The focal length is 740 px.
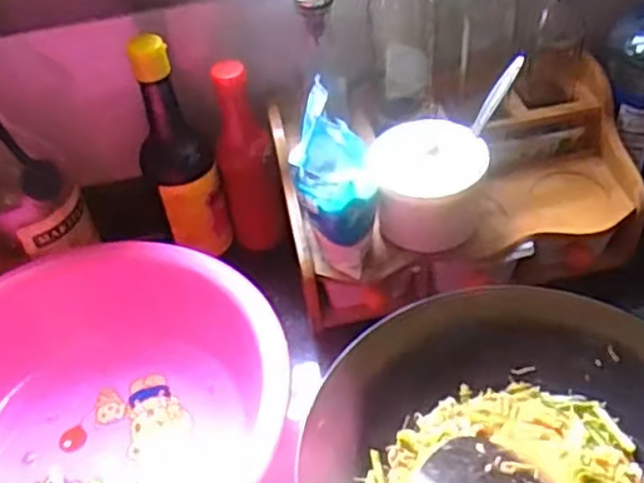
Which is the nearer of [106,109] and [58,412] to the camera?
[58,412]

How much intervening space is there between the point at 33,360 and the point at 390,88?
395mm

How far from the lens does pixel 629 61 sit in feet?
2.220

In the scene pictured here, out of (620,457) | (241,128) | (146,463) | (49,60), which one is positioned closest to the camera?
(620,457)

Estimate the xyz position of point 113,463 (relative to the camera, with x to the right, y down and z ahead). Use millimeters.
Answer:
(-171, 182, 608)

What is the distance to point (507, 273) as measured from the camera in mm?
690

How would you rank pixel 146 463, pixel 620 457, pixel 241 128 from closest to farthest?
pixel 620 457, pixel 146 463, pixel 241 128

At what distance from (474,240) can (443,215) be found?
57 mm

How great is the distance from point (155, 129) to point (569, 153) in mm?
399

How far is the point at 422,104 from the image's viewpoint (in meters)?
0.692

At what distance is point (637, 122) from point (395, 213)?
10.33 inches

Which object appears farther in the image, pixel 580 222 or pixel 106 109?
pixel 106 109

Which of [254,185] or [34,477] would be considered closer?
[34,477]

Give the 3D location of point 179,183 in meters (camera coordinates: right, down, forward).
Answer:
(-0.134, -0.055, 0.698)

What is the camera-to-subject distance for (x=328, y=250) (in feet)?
2.108

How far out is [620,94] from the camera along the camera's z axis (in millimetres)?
690

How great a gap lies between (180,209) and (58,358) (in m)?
0.173

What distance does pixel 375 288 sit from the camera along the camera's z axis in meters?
0.669

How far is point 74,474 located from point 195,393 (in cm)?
11.6

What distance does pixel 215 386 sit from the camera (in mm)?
654

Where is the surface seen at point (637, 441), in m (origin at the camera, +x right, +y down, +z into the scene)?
(0.238, 0.151, 0.549)

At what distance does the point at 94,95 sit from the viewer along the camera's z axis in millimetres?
803

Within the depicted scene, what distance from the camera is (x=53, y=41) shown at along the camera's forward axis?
0.742 m
